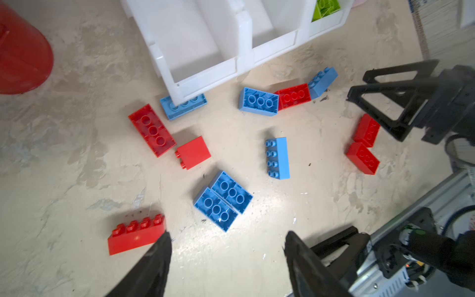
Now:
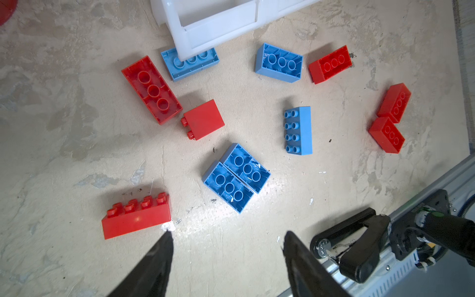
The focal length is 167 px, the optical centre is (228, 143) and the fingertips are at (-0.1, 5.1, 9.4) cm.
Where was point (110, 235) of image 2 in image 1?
[114, 251]
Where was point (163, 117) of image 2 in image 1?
[160, 151]
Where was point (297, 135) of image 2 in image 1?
[275, 162]
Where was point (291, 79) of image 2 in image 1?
[269, 114]
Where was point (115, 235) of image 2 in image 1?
[118, 252]
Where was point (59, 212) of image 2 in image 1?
[72, 232]
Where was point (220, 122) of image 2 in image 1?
[207, 154]
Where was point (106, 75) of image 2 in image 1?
[116, 118]
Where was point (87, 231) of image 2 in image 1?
[95, 248]
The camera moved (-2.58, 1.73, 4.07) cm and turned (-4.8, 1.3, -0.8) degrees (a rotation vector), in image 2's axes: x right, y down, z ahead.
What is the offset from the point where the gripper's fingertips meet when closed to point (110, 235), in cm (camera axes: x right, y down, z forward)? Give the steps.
Match in image 1: (114, 251)
Lens distortion: small
Corrected for the turn = (114, 251) rotated by (4.8, -1.3, 0.8) degrees = (113, 232)
Disparity in x = 113 - 110 = 3 px, too small to triangulate
Depth ≈ 16.6 cm
Right of the camera ≈ -11.8 cm
Down from the camera ≈ 8.6 cm
Offset = (right, down, depth) - fingertips = (-11.8, 8.6, 16.6) - (-0.1, 5.1, 9.4) = (-11.7, 3.5, 7.2) cm
Would closing now pinch that exact spot? no
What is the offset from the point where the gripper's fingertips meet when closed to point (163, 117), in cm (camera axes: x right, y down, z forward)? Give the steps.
Match in image 1: (160, 151)
Lens distortion: small, but non-square pixels can throw off triangulation
Depth ≈ 19.5 cm
Right of the camera ≈ -7.5 cm
Down from the camera ≈ -2.9 cm
Offset = (right, down, depth) - fingertips = (-7.5, -2.9, 19.5) - (-0.1, 5.1, 9.4) = (-7.4, -8.0, 10.1) cm
Would closing now pinch that exact spot? no
